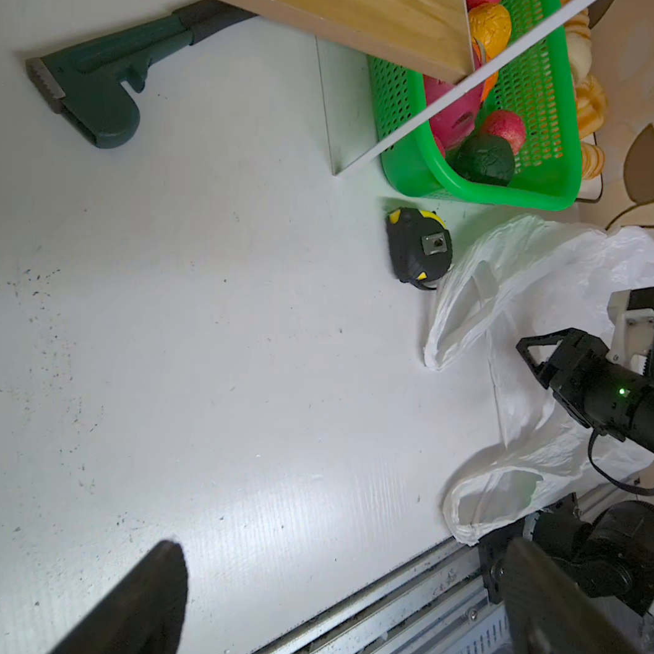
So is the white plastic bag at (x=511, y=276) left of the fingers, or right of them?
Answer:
Right.
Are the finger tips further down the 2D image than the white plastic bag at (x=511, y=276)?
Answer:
Yes.
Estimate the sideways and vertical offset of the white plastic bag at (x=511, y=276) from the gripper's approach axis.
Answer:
19.3 cm right / 7.4 cm down.
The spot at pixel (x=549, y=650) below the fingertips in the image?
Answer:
Yes.
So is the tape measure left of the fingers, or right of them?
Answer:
Right.
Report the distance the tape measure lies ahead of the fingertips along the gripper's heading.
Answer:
35.2 cm.
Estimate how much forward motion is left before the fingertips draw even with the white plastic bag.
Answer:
38.4 cm.
